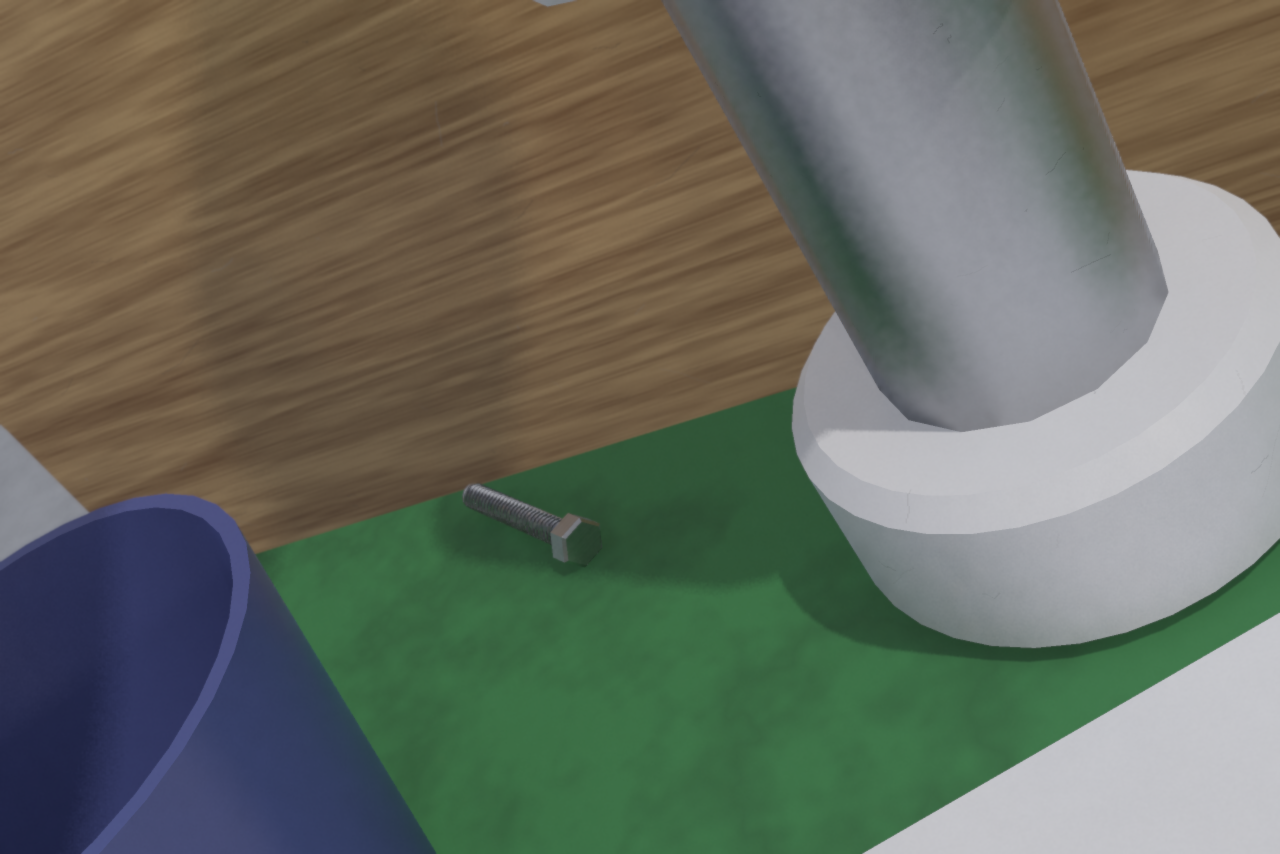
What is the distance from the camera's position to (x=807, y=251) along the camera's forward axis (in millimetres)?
240

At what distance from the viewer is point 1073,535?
231 mm

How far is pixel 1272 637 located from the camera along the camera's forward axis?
23.5 cm

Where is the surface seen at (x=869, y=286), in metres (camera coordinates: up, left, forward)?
(0.020, -0.033, 0.231)

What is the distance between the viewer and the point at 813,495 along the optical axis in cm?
30.7

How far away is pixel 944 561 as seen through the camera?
0.24 metres

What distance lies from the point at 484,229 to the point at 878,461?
0.28m

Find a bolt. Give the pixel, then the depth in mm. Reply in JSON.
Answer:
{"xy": [539, 524], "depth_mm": 331}

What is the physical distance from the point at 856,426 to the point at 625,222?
0.25 metres

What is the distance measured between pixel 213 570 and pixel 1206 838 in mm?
157

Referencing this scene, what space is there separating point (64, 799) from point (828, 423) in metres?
0.15

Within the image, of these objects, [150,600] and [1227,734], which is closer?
[1227,734]

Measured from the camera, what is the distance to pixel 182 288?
544 mm

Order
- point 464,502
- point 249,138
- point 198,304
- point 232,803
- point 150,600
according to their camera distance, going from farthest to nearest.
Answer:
point 198,304
point 249,138
point 464,502
point 150,600
point 232,803

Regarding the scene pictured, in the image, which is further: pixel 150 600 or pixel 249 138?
pixel 249 138

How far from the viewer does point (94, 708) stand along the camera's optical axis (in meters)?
0.29

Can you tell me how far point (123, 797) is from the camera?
0.29 meters

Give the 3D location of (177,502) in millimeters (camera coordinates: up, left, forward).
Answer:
(-12, 75, 262)
